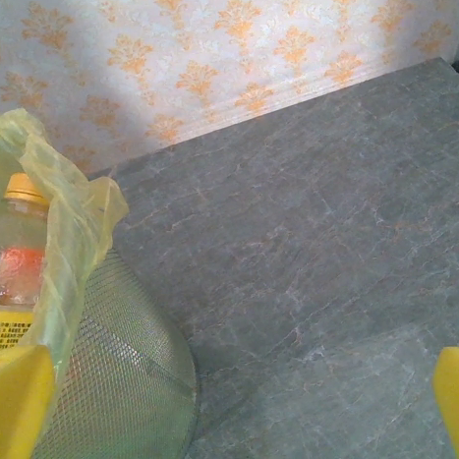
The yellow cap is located twenty centimetres from the end effector's fingertips.
